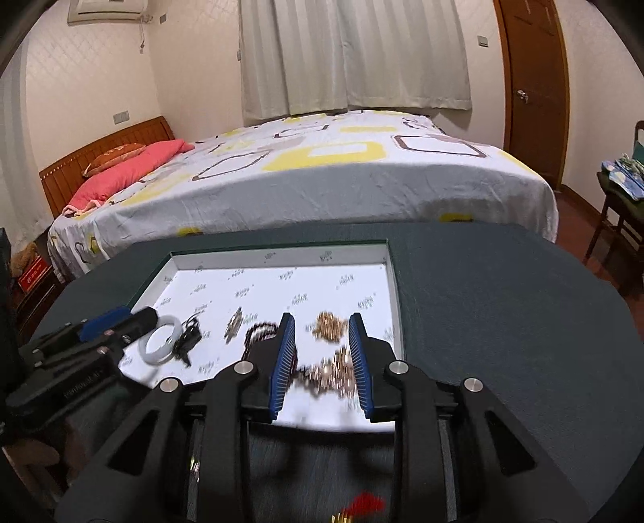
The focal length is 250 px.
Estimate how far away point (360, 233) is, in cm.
40.5
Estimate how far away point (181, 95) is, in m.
1.56
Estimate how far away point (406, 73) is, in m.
1.25
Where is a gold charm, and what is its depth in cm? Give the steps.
Location: (329, 327)
Opposite edges: (326, 340), (334, 315)
Span in the image = √((334 - 326)² + (340 - 315)²) = 26 px
Actual span ≈ 2.6 cm
Depth = focal length × actual span / span in the image = 250 × 2.6 / 26 = 25.0 cm
